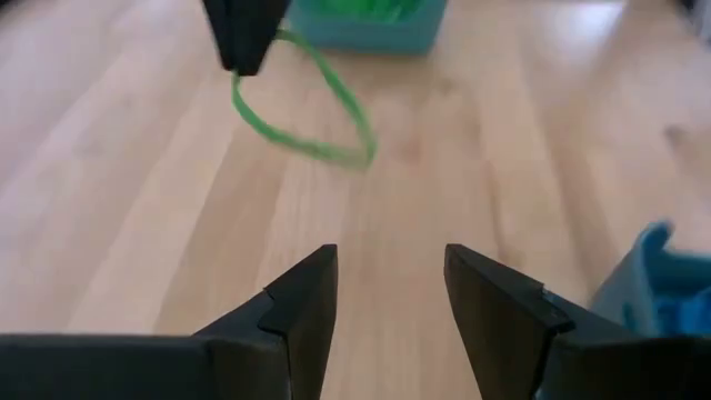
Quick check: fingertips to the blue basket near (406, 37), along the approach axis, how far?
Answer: about 9.5 in
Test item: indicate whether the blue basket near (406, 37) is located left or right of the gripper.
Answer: right
